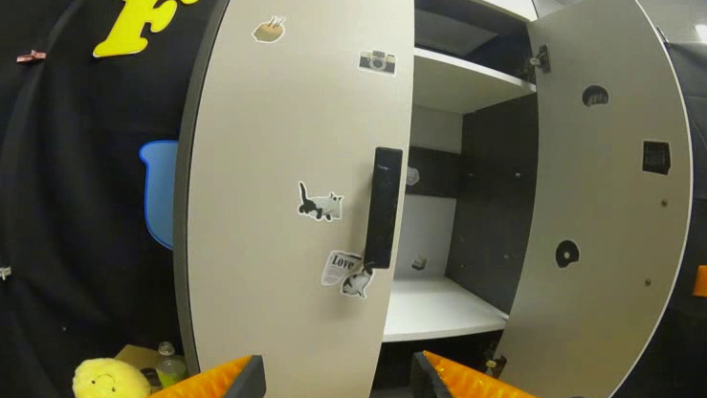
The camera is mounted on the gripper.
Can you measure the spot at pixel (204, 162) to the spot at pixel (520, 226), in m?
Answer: Estimated: 0.502 meters.
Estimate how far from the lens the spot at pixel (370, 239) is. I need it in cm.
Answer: The depth is 33.4 centimeters.
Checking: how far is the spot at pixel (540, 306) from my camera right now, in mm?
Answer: Its depth is about 388 millimeters.
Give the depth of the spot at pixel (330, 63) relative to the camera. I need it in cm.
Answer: Somewhere near 34.3 centimeters.
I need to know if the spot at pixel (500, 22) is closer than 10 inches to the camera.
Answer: No
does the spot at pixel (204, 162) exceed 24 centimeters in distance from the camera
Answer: Yes
